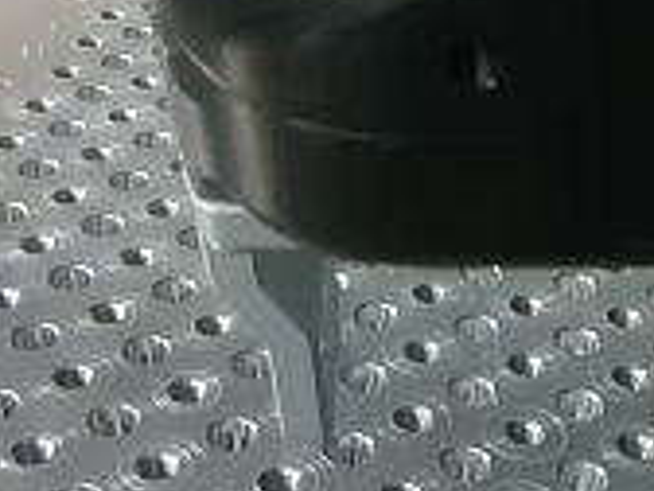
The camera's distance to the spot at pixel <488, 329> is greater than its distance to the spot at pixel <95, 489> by 4 cm.
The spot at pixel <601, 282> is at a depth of 25 cm.
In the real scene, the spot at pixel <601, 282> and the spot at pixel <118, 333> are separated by 10 cm, point to point.
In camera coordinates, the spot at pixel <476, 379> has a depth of 22 cm.
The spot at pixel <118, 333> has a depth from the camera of 22 cm.
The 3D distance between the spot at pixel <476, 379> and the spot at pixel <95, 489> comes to 7 cm.
